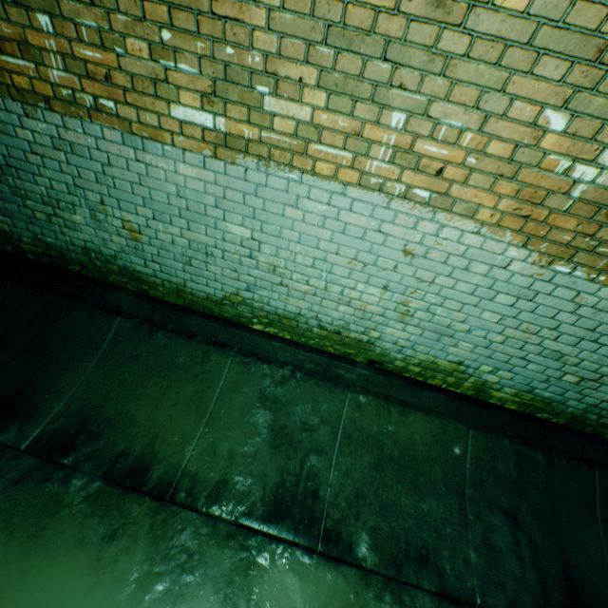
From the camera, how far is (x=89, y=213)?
2699 millimetres

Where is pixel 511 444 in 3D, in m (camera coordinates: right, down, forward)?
(2.05, 1.39, 3.01)

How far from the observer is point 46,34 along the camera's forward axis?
1873 mm

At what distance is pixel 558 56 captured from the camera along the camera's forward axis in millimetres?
1395

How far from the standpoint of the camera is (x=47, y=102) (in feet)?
7.07

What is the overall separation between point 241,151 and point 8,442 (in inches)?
117

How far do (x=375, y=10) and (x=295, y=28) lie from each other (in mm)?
402

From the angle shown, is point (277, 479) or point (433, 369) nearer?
point (277, 479)

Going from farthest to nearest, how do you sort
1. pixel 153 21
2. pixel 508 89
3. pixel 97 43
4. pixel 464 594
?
pixel 464 594 > pixel 97 43 > pixel 153 21 > pixel 508 89

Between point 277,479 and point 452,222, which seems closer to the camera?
point 452,222

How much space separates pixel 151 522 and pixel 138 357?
1438mm

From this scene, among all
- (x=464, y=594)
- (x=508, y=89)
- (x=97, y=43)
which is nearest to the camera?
(x=508, y=89)

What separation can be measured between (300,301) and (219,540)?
2.01 metres

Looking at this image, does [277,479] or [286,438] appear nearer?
[277,479]

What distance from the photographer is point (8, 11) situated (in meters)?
1.84

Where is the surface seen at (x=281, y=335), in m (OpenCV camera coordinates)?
(-0.23, 0.33, 3.12)

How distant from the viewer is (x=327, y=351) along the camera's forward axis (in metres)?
3.10

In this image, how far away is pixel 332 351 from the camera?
10.2 ft

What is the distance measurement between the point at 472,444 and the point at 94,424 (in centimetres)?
354

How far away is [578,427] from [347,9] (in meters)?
3.90

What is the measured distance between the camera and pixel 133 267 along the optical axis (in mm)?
2994

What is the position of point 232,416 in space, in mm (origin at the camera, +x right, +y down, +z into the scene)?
(-687, 1078, 2910)

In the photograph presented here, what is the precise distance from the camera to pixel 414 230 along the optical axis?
2.13 metres
